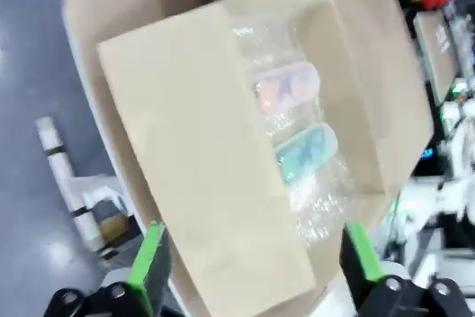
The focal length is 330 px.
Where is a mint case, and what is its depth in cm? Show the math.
Pixel: (307, 150)
Endpoints: (295, 135), (317, 169)
Apparent size = √((317 - 295)² + (169 - 135)²) = 40 px
True size ≈ 6.5 cm
Distance = focal length · true size / apparent size = 330 · 6.5 / 40 = 53.6 cm
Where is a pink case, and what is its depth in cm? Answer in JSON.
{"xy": [285, 89], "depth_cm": 52.7}
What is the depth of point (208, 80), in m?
0.297
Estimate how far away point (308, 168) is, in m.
0.497
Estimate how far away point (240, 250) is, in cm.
32.6
